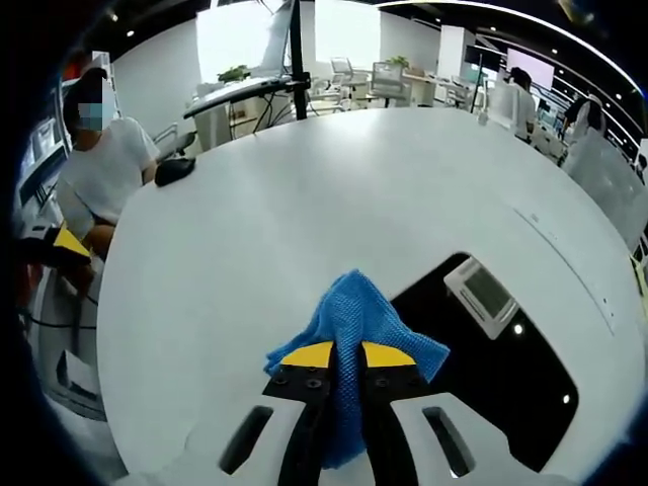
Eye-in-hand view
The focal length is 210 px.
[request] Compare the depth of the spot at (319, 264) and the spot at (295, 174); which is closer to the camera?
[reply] spot at (319, 264)
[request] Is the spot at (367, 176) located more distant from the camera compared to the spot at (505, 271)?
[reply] yes
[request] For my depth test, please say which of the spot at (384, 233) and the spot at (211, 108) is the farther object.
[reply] spot at (211, 108)
